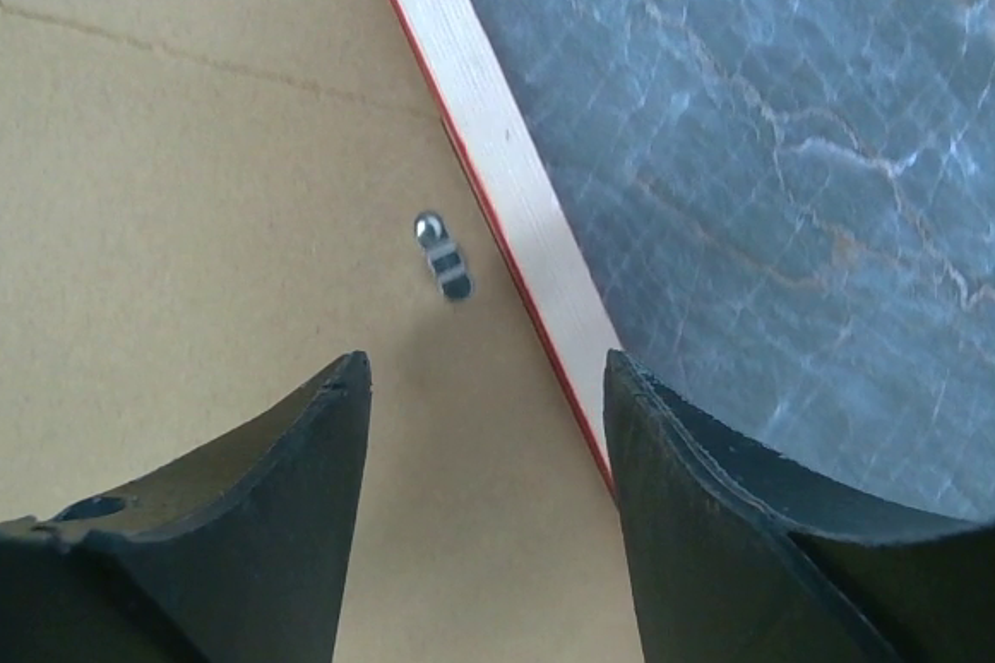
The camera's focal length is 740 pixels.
Give me the depth of the small metal clip at pixel (432, 235).
a: 180 mm
b: 372 mm
a
Left of the end effector or right of it, where's the small metal clip at pixel (432, 235)?
a: left
b: right
a
